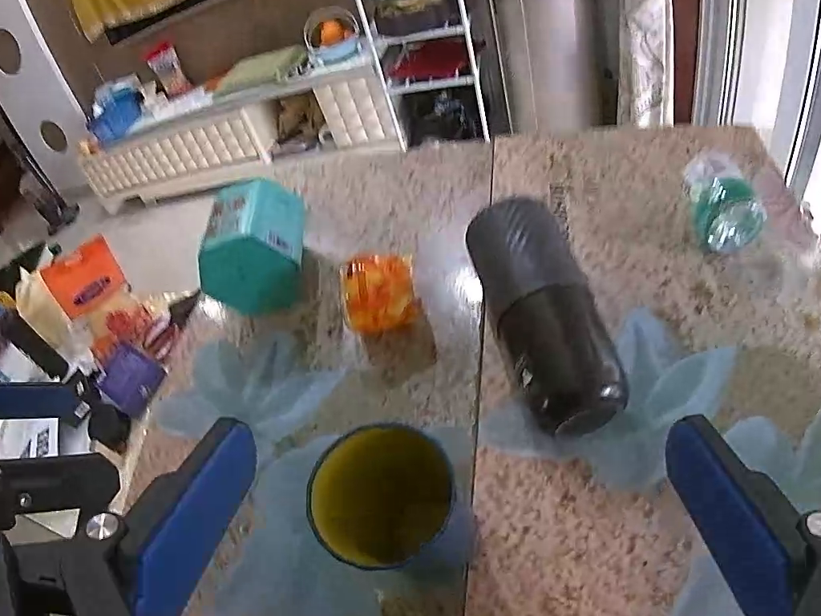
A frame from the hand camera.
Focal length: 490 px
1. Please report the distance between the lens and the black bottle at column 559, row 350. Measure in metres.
~0.302 m
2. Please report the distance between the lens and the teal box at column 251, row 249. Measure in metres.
~0.401 m
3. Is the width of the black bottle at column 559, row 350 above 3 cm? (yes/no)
Yes
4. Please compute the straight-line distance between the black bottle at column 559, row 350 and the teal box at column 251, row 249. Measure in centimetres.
~27.3 cm
